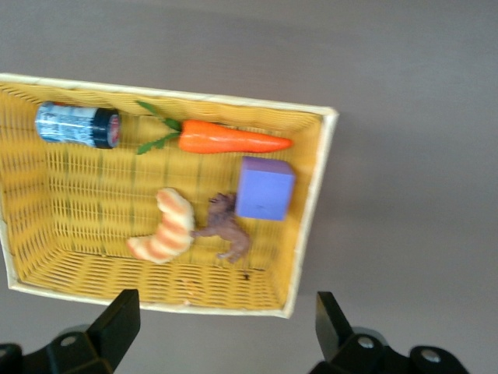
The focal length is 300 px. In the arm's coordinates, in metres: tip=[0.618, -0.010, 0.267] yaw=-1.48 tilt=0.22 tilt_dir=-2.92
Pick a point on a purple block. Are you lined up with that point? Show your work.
Purple block: at (267, 181)
Going straight down, the gripper lands at: (235, 168)
Gap right in the picture ≈ 0.039 m
Gap up in the picture ≈ -0.001 m
Picture right, in the arm's axes = (cos(yaw), sin(yaw)) = (cos(-1.48), sin(-1.48)) = (0.091, -0.996)
Picture up, in the arm's axes = (-sin(yaw), cos(yaw)) = (0.996, 0.091)
Move = gap right · picture right + gap up · picture up = 0.039 · (0.091, -0.996) + (-0.001) · (0.996, 0.091) = (0.003, -0.039) m
New position = tip + move = (0.618, -0.010) + (0.003, -0.039) = (0.621, -0.049) m
Distance to move = √(0.003² + (-0.039)²) = 0.039 m
Lined up (within 0.02 m)? 0.039 ≥ 0.02, so no
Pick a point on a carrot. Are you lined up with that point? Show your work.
Carrot: at (201, 136)
Going straight down, the gripper lands at: (235, 168)
Gap right in the picture ≈ -0.040 m
Gap up in the picture ≈ 0.050 m
Picture right, in the arm's axes = (cos(yaw), sin(yaw)) = (cos(-1.48), sin(-1.48)) = (0.091, -0.996)
Picture up, in the arm's axes = (-sin(yaw), cos(yaw)) = (0.996, 0.091)
Move = gap right · picture right + gap up · picture up = -0.040 · (0.091, -0.996) + 0.050 · (0.996, 0.091) = (0.046, 0.044) m
New position = tip + move = (0.618, -0.010) + (0.046, 0.044) = (0.664, 0.034) m
Distance to move = √(0.046² + 0.044²) = 0.064 m
Lined up (within 0.02 m)? 0.064 ≥ 0.02, so no
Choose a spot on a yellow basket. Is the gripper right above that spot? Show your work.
Yellow basket: at (75, 200)
Going straight down, the gripper lands at: (235, 168)
Gap right in the picture ≈ -0.228 m
Gap up in the picture ≈ -0.044 m
Picture right, in the arm's axes = (cos(yaw), sin(yaw)) = (cos(-1.48), sin(-1.48)) = (0.091, -0.996)
Picture up, in the arm's axes = (-sin(yaw), cos(yaw)) = (0.996, 0.091)
Move = gap right · picture right + gap up · picture up = -0.228 · (0.091, -0.996) + (-0.044) · (0.996, 0.091) = (-0.065, 0.223) m
New position = tip + move = (0.618, -0.010) + (-0.065, 0.223) = (0.553, 0.213) m
Distance to move = √((-0.065)² + 0.223²) = 0.232 m
Lined up (within 0.02 m)? 0.232 ≥ 0.02, so no
